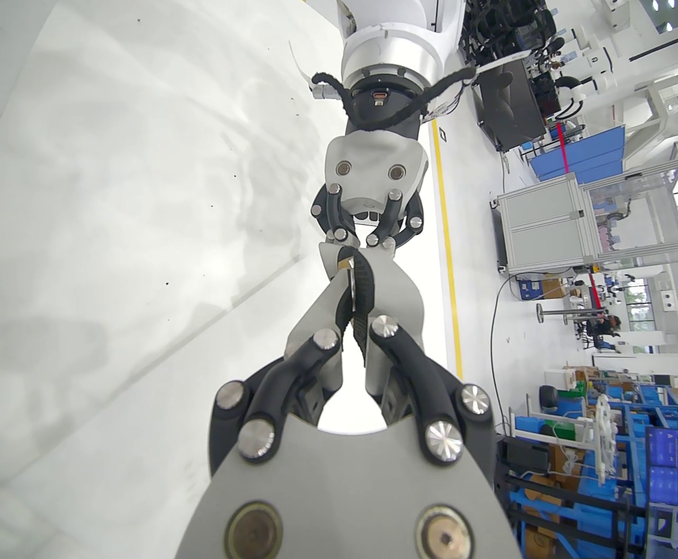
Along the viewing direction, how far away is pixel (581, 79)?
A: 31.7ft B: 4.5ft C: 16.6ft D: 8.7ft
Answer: D
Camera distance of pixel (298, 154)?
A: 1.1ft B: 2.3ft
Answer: A
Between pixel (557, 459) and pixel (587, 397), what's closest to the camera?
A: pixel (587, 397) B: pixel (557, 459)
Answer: B
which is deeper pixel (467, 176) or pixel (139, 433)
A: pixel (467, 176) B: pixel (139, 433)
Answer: A
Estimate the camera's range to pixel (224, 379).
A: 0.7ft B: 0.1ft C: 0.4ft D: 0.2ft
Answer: A
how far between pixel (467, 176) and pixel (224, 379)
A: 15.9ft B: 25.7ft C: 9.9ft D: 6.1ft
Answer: C
